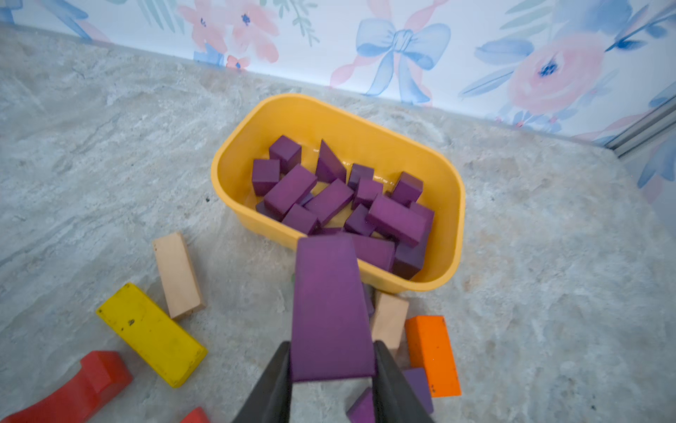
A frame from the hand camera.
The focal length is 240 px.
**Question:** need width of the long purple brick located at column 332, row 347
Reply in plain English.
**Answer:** The width across the long purple brick located at column 332, row 347 works out to 2.9cm.

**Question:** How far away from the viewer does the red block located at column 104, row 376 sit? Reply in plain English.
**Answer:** Along the camera's viewing axis, the red block located at column 104, row 376 is 16.6cm out.

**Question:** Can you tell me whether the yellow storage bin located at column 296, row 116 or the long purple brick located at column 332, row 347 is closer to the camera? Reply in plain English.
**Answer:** Of the yellow storage bin located at column 296, row 116 and the long purple brick located at column 332, row 347, nearest the camera position is the long purple brick.

